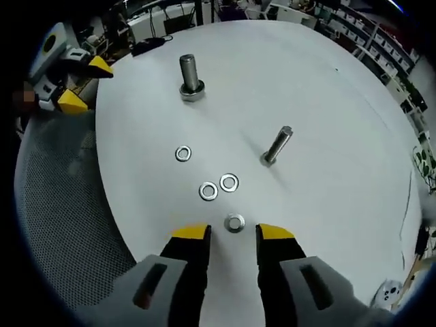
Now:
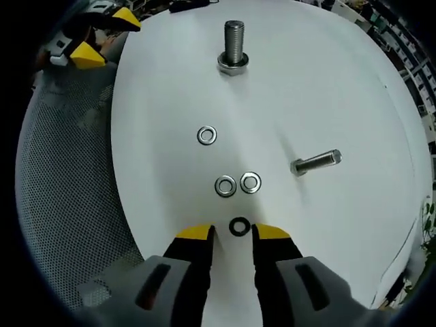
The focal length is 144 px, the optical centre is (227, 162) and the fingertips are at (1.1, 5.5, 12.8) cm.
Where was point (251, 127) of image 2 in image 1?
[217, 137]
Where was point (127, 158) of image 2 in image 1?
[118, 189]
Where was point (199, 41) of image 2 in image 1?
[162, 77]
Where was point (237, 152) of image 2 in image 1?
[210, 161]
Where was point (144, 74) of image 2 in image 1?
[120, 114]
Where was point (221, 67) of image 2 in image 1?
[184, 96]
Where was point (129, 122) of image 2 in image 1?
[115, 158]
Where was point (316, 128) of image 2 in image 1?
[274, 123]
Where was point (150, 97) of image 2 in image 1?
[128, 133]
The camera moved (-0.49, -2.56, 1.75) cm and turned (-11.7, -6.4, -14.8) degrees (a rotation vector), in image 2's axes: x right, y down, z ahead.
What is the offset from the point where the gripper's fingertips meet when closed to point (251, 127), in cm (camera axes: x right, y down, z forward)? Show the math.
Match in image 1: (217, 137)
Lens distortion: small
Without the rotation = (217, 137) rotated by (11.7, 6.4, 14.8) degrees = (244, 106)
Shift in y = 106 - 127 = -21 px
Pixels from centre = 106 - 162 = -56 px
Depth = (focal length * move down - pixels from centre * move ahead) / shift = (144 * (-2.56) - (-56) * 1.75) / (-21) = (-368.64 - (-98)) / (-21) = -270.64 / (-21) = 12.9 cm
Right of the camera ≈ 2.2 cm
Down from the camera ≈ -3.3 cm
Offset = (right, down, depth) - fingertips = (2.2, -3.3, 12.9) - (1.1, 5.5, 12.8) = (1.1, -8.8, 0.1) cm
If I closed now, would that point be between the fingertips? no
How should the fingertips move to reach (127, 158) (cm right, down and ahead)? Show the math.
Match in image 1: (118, 189)
Lens distortion: significant, but it mostly cancels in the depth
Without the rotation = (118, 189) rotated by (11.7, 6.4, 14.8) degrees = (142, 134)
Shift in y = 134 - 158 = -24 px
Pixels from centre = 134 - 162 = -28 px
Depth = (focal length * move down - pixels from centre * move ahead) / shift = (144 * (-2.56) - (-28) * 1.75) / (-24) = (-368.64 - (-49)) / (-24) = -319.64 / (-24) = 13.3 cm
Right of the camera ≈ -11.1 cm
Down from the camera ≈ -0.5 cm
Offset = (right, down, depth) - fingertips = (-11.1, -0.5, 13.3) - (1.1, 5.5, 12.8) = (-12.2, -6.0, 0.5) cm
If I closed now, would that point be between the fingertips? no
